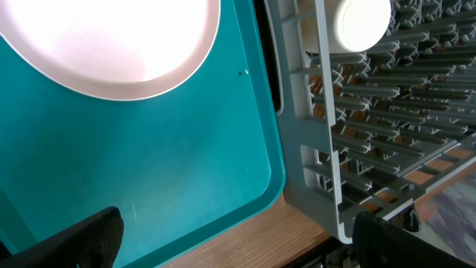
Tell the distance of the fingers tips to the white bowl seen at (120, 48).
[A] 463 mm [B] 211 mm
[B]

